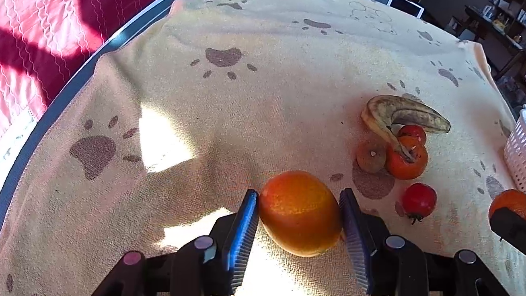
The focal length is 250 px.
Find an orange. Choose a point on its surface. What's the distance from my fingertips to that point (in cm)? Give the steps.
Where the fingertips would meet: at (298, 196), depth ≈ 13.1 cm
Orange: at (298, 208), depth ≈ 10.5 cm
Ahead = object depth - fingertip depth = 10.5 - 13.1 = -2.6 cm
Right of the fingertips ≈ 0.0 cm
Down from the fingertips ≈ -0.1 cm
Straight-line distance = √(ahead² + right² + down²) = √((-2.6)² + 0.0² + (-0.1)²) = 2.6 cm
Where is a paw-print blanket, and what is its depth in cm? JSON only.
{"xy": [255, 81], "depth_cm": 24.2}
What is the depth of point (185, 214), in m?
0.141
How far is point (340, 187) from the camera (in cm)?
18.9
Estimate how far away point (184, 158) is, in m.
0.168
